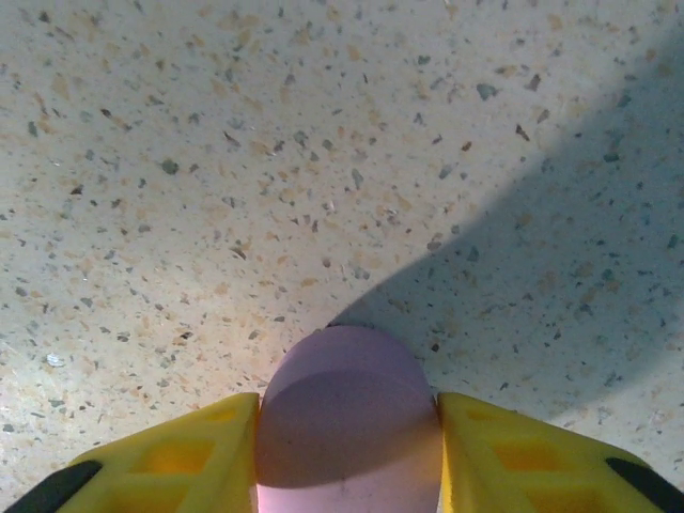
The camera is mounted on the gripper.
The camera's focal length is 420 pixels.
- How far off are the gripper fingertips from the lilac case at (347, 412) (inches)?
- 0.5 inches
